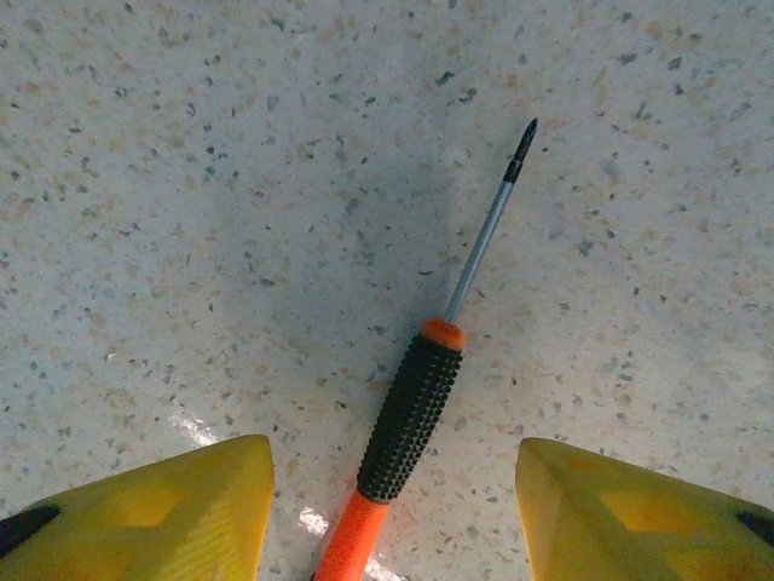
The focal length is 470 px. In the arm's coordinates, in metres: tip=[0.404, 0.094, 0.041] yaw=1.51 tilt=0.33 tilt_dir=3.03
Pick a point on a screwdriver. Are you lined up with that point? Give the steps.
Screwdriver: pixel (423, 381)
Where the gripper would land: (392, 426)
Error right in the picture ≈ 0.007 m
Error up in the picture ≈ 0.011 m
Picture right, in the arm's axes = (cos(yaw), sin(yaw)) = (cos(1.51), sin(1.51)) = (0.061, 0.998)
Picture up, in the arm's axes = (-sin(yaw), cos(yaw)) = (-0.998, 0.061)
Move = error right × picture right + error up × picture up = 0.007 × (0.061, 0.998) + 0.011 × (-0.998, 0.061) = (-0.011, 0.008) m
Target = tip + move = (0.404, 0.094) + (-0.011, 0.008) = (0.393, 0.102) m
Length of the move = √((-0.011)² + 0.008²) = 0.014 m
Lined up (within 0.02 m)? 0.014 < 0.02, so yes
